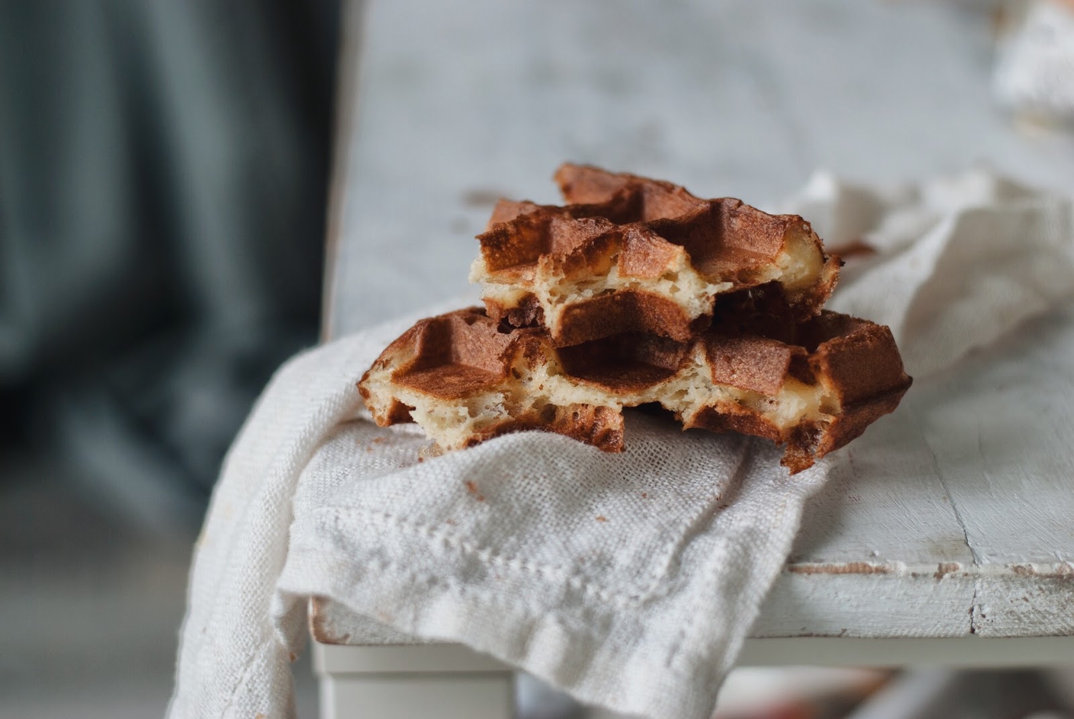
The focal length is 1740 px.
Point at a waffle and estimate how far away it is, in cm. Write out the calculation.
Pixel: (633, 372)
Endpoints: (359, 385), (909, 380)
Span in the image = √((909 − 359)² + (385 − 380)²) = 550 px
Physical span ≈ 11.1 cm
Distance from the camera = focal length × physical span ÷ span in the image = 1740 × 11.1 ÷ 550 = 35.1 cm
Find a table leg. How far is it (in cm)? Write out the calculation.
Pixel: (413, 683)
Endpoints: (318, 678), (513, 687)
Span in the image = √((513 − 318)² + (687 − 678)²) = 195 px
Physical span ≈ 4.0 cm
Distance from the camera = focal length × physical span ÷ span in the image = 1740 × 4.0 ÷ 195 = 35.7 cm
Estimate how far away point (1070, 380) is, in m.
0.420
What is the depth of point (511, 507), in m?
0.339
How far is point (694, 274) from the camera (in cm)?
33.7
